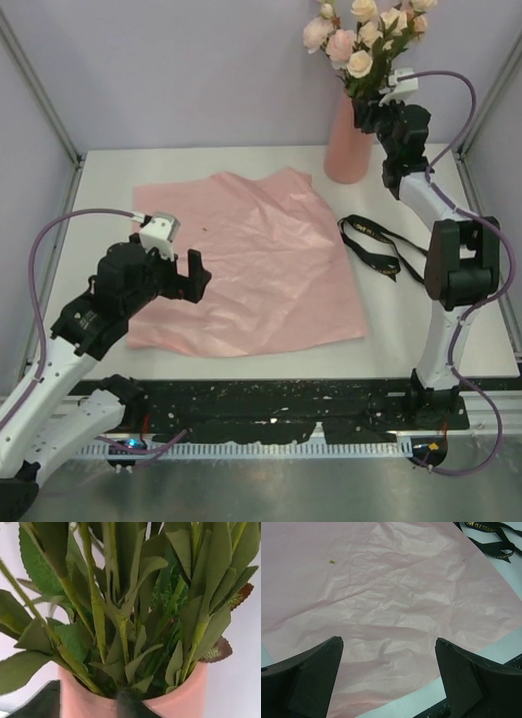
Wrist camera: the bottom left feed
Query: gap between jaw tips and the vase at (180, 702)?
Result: 4.9 centimeters
